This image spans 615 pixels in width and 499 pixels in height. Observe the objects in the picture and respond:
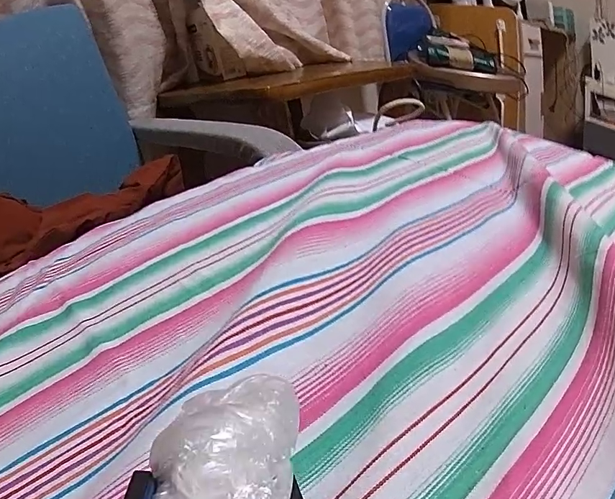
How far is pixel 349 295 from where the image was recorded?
0.22m

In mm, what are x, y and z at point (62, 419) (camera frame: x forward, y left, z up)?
(159, 105, -70)

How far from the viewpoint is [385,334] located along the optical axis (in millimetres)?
194

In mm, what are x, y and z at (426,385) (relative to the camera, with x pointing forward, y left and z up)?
(164, -48, -50)

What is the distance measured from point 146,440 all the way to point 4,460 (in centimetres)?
7.0

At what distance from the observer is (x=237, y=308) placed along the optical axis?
0.704 feet

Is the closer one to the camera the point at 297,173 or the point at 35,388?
the point at 35,388

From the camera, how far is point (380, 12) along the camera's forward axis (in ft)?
4.98

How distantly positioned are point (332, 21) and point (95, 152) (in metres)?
0.92

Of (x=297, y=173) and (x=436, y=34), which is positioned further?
(x=436, y=34)

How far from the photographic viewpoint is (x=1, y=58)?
67.9cm

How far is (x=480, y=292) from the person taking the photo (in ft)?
0.72

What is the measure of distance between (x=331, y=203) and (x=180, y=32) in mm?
989

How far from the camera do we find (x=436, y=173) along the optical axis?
376 millimetres

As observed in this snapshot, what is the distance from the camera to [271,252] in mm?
261

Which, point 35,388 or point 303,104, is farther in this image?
point 303,104

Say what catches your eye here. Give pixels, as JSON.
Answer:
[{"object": "crumpled clear plastic bag", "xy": [224, 483]}]

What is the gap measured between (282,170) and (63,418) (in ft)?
0.98
